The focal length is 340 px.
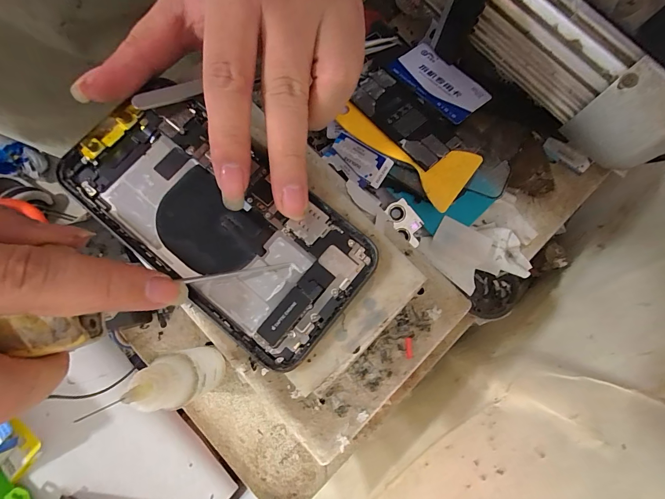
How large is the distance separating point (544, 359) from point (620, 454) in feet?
0.35

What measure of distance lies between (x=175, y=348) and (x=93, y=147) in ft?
0.57

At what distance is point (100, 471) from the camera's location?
63.5cm

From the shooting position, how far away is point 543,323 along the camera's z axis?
32.5 cm

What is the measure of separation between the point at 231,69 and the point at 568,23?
22.4 cm

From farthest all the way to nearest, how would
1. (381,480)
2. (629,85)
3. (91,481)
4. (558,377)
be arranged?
(91,481)
(381,480)
(558,377)
(629,85)

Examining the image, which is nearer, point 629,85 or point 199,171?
point 199,171

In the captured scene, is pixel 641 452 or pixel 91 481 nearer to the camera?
pixel 641 452

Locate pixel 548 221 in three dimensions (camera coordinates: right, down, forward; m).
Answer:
(0.199, -0.026, 0.309)

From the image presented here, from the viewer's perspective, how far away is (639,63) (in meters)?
0.20

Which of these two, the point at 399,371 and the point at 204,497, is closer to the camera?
the point at 399,371

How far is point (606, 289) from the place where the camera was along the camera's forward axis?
300mm

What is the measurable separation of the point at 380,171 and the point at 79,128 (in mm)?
269

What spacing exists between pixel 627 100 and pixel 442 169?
11.9cm

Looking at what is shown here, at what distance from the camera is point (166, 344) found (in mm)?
278

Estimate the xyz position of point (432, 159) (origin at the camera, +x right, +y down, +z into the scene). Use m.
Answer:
(0.082, -0.074, 0.276)

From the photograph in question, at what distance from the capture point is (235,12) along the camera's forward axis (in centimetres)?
13.7

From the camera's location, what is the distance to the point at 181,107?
17.0 centimetres

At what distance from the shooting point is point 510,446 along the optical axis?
0.773ft

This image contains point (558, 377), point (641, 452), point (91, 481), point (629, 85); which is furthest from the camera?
point (91, 481)

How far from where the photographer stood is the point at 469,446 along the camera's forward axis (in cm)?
26.4

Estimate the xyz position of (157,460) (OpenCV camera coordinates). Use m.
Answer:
(-0.351, 0.422, 0.671)

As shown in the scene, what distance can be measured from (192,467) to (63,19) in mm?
762
